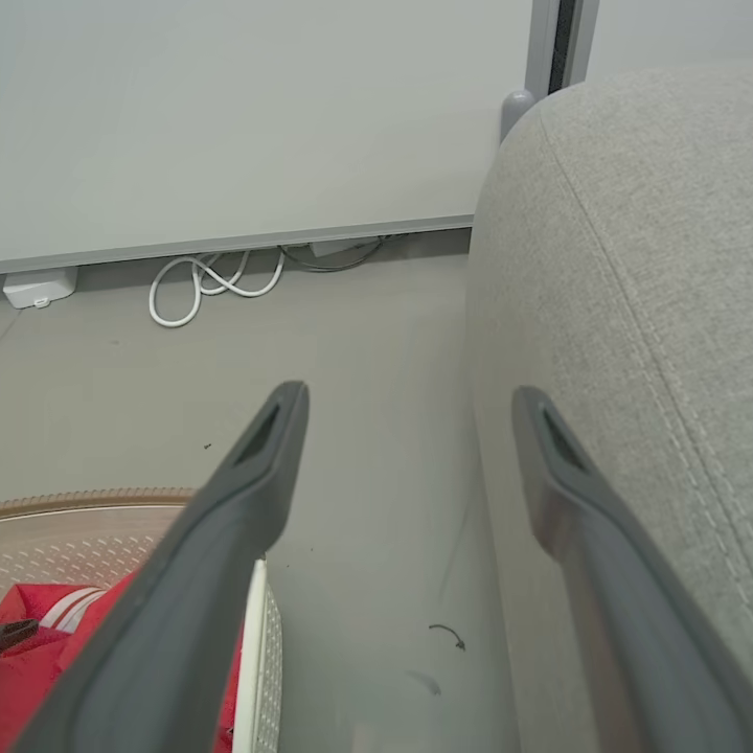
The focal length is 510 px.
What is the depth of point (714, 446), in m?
0.152
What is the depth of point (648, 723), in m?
0.051
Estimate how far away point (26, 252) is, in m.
0.701
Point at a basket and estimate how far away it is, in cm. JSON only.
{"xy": [51, 533], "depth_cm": 36.7}
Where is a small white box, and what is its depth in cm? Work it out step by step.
Position in the image: (42, 288)
Edges: (5, 293), (75, 285)
Span in pixels = √((75 - 5)² + (293 - 285)²) = 70 px
Physical span ≈ 9.8 cm
Distance from the camera = focal length × physical span / span in pixels = 510 × 9.8 / 70 = 71.4 cm
